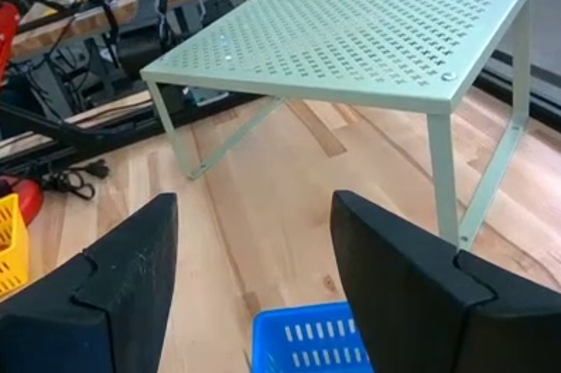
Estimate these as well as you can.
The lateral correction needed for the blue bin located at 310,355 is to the right.
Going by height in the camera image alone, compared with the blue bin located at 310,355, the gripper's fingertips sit higher.
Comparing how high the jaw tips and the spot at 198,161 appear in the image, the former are lower.
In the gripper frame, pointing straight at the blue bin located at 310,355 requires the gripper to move down.
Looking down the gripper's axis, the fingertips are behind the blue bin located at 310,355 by 14.9 centimeters.
